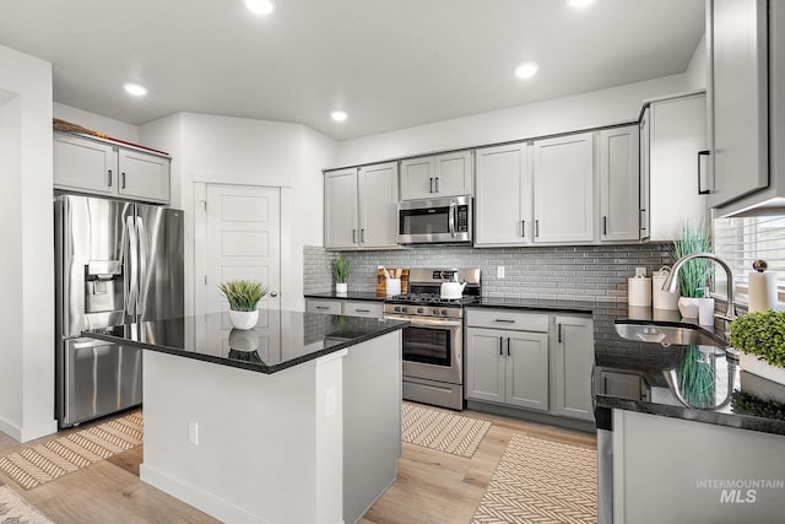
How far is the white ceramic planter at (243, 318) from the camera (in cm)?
206.1
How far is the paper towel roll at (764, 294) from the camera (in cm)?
141.6
